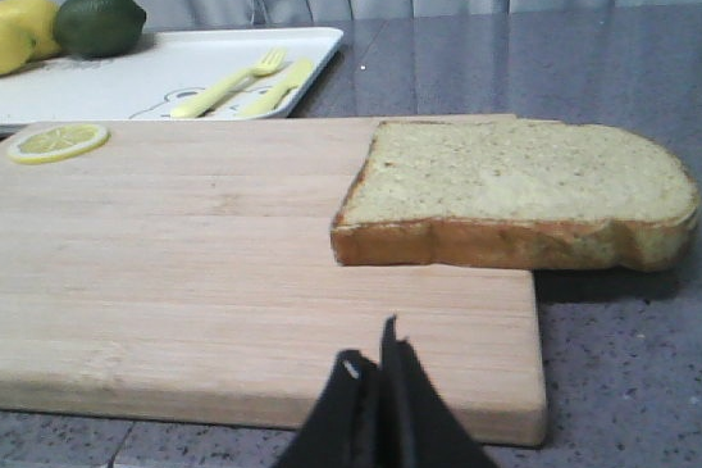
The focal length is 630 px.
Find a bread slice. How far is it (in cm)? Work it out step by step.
Pixel: (513, 192)
Edge pixels: (348, 189), (699, 197)
Size in pixels = sqrt((699 - 348)**2 + (197 - 189)**2) = 351 px
Physical size ~ 14.0 cm
Distance = focal length * physical size / size in pixels = 630 * 14.0 / 351 = 25.1 cm
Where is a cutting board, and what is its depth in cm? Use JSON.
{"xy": [151, 276], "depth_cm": 25.8}
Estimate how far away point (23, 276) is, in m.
0.267
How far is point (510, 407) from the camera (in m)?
0.185
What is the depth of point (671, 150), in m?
0.362
